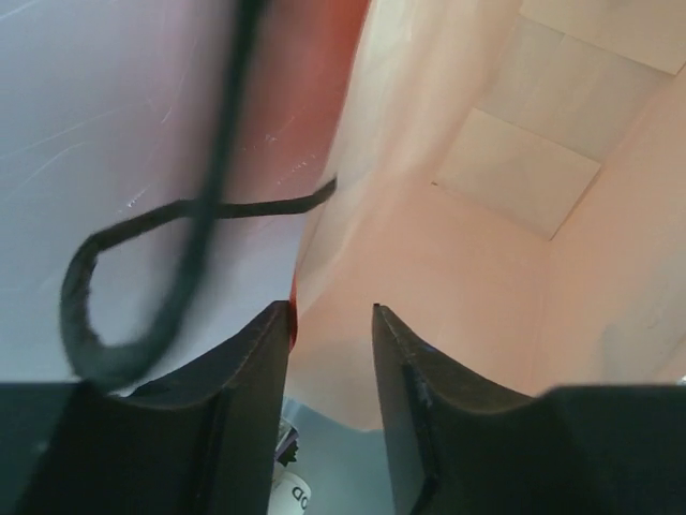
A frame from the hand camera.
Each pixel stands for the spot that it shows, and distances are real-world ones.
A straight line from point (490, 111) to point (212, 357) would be 303 millimeters long.
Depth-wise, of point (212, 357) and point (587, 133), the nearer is point (212, 357).
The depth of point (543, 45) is 289 millimeters.
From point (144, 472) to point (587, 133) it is 344 millimeters.
